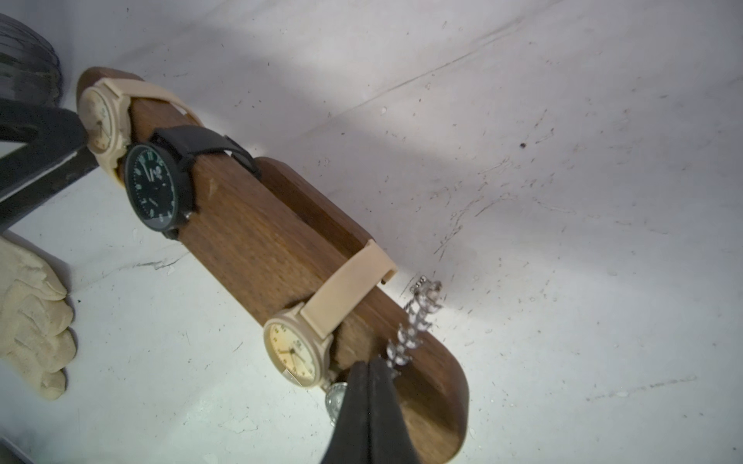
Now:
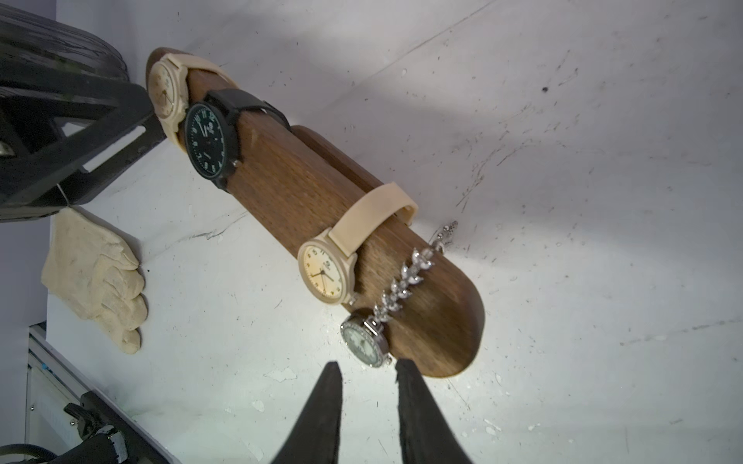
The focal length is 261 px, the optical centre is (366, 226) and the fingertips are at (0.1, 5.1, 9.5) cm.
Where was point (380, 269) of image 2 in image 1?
[358, 349]
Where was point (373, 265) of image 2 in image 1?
[351, 345]
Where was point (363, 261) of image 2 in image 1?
[340, 339]
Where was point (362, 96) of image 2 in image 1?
[339, 130]
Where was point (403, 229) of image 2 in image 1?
[383, 301]
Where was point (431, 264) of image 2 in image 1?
[416, 345]
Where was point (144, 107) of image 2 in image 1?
[73, 138]
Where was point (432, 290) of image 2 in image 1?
[417, 379]
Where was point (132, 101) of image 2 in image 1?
[58, 131]
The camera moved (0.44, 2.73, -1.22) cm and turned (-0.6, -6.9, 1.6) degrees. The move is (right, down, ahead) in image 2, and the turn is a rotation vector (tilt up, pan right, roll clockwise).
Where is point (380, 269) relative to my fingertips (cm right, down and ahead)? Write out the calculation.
Match in image 1: (358, 349)
Lens distortion: small
Without the rotation = (358, 349) rotated by (0.6, 6.9, -1.6) degrees = (393, 346)
Parallax in y = 346 - 269 = 77 px
Pixels from centre = 346 - 226 = 120 px
Depth = (focal length * move down - pixels from centre * move ahead) / parallax = (261 * 2.73 - 120 * (-1.22)) / 77 = (712.53 - (-146.4)) / 77 = 858.93 / 77 = 11.2 cm
Right of the camera = (x - centre x) * depth / focal length = (380 - 366) * 11.2 / 261 = 0.6 cm
Down from the camera = (y - centre y) * depth / focal length = (269 - 226) * 11.2 / 261 = 1.8 cm
From the fingertips = (right, down, depth) - fingertips = (0.6, 1.8, 11.2) - (0.1, 5.1, 9.5) = (0.5, -3.3, 1.7) cm
Is that point where the fingertips would close? no
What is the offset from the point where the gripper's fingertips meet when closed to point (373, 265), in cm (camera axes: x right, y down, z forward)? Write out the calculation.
Match in image 1: (351, 345)
Lens distortion: small
Without the rotation = (351, 345) rotated by (0.6, 6.9, -1.6) degrees = (386, 342)
Parallax in y = 342 - 265 = 77 px
Pixels from centre = 342 - 226 = 116 px
Depth = (focal length * move down - pixels from centre * move ahead) / parallax = (261 * 2.73 - 116 * (-1.22)) / 77 = (712.53 - (-141.52)) / 77 = 854.05 / 77 = 11.1 cm
Right of the camera = (x - centre x) * depth / focal length = (373 - 366) * 11.1 / 261 = 0.3 cm
Down from the camera = (y - centre y) * depth / focal length = (265 - 226) * 11.1 / 261 = 1.7 cm
From the fingertips = (right, down, depth) - fingertips = (0.3, 1.7, 11.1) - (0.1, 5.1, 9.5) = (0.2, -3.4, 1.6) cm
Is that point where the fingertips would close? no
